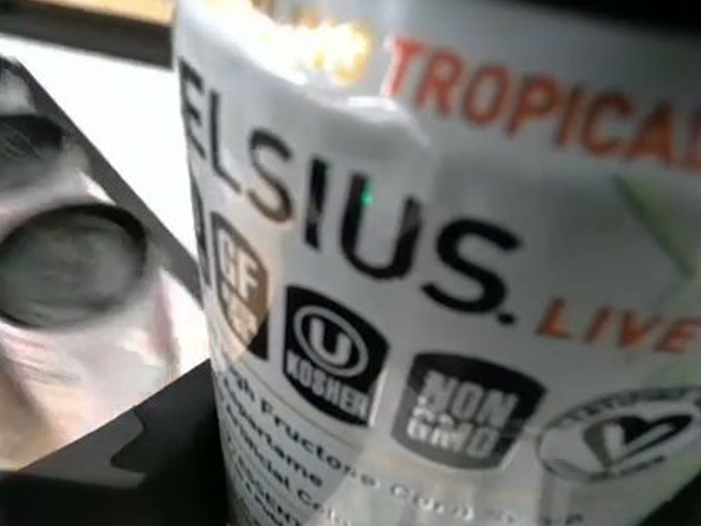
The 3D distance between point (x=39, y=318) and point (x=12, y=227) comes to 3.9 centimetres.
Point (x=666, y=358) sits 4.3 centimetres from the camera.
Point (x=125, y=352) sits 16.8 centimetres from the camera.
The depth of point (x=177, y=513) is 6.3 centimetres.
